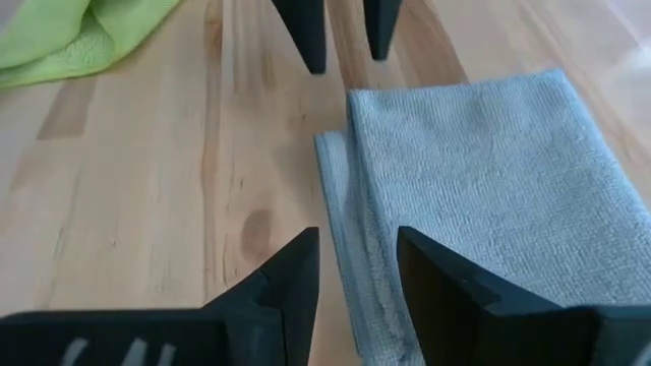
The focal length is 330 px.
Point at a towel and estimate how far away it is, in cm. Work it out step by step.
Pixel: (475, 163)
Edge pixels: (335, 239), (624, 174)
Size in the image = √((624 - 335)² + (239 - 174)²) = 296 px
True size ≈ 16.2 cm
Distance from the camera = focal length · true size / size in the image = 330 · 16.2 / 296 = 18.1 cm
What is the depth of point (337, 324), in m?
0.16
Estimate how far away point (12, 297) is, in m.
0.17
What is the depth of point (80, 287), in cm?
17.6
